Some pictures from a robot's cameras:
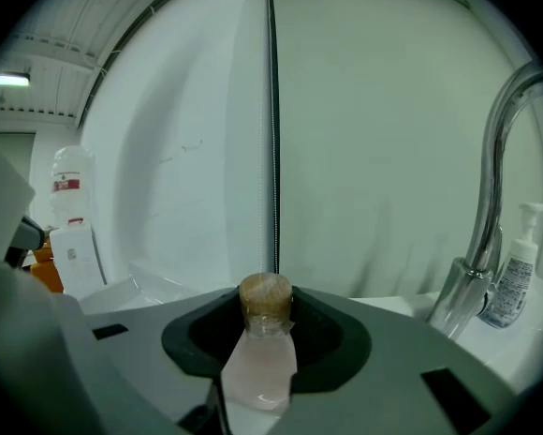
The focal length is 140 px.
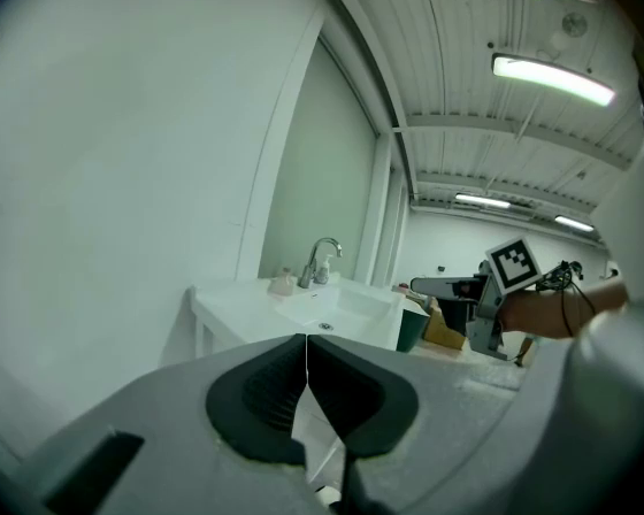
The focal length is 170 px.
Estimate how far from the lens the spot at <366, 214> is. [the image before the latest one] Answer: 0.26 m
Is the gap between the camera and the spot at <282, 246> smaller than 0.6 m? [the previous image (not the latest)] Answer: yep
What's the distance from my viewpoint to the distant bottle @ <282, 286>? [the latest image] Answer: 0.66 m
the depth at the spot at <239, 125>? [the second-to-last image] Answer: 0.18 m
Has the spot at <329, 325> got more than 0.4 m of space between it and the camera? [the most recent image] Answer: yep
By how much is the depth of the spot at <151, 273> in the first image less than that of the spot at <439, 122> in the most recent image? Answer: 1.41 m
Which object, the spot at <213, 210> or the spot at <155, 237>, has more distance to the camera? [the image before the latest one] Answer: the spot at <155, 237>
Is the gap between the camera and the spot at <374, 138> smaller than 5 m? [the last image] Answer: yep
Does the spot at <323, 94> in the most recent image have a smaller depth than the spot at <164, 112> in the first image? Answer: nope
